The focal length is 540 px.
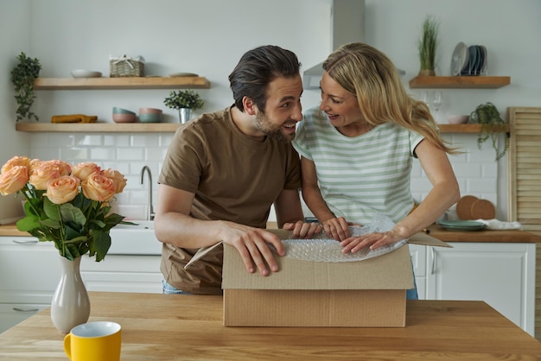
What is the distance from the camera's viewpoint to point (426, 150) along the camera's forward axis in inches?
63.6

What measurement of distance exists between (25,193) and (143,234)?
2.01m

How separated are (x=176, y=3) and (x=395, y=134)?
2.59m

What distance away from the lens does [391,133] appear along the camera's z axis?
168 centimetres

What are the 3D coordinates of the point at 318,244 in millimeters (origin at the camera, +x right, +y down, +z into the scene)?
(108, 145, 1212)

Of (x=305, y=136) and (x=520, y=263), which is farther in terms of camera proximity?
(x=520, y=263)

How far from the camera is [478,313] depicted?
4.43ft

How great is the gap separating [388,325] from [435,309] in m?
0.22

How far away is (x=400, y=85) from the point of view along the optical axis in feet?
5.42

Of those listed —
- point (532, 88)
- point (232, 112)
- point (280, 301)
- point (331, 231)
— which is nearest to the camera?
point (280, 301)

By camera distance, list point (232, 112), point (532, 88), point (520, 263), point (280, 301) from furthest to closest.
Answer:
point (532, 88) → point (520, 263) → point (232, 112) → point (280, 301)

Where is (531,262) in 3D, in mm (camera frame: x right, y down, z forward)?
(1498, 475, 3100)

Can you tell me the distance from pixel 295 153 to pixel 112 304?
775mm

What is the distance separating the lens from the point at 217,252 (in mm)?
1729

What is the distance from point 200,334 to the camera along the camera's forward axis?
3.85 feet

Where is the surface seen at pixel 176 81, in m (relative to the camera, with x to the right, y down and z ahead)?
(-0.62, -0.65, 3.55)

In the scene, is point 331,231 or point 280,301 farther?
point 331,231

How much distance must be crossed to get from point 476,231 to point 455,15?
1.50m

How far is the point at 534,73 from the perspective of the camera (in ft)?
12.0

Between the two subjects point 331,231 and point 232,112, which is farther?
point 232,112

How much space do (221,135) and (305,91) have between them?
215 cm

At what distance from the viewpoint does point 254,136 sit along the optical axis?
1724 mm

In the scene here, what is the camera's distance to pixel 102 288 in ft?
10.4
